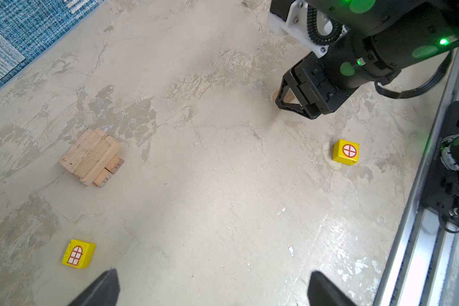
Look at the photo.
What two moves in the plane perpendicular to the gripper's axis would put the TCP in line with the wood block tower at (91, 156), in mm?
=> 173 mm to the left, then 75 mm down
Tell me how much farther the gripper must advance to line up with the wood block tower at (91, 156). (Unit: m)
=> 0.212 m
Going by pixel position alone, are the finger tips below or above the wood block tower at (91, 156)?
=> below
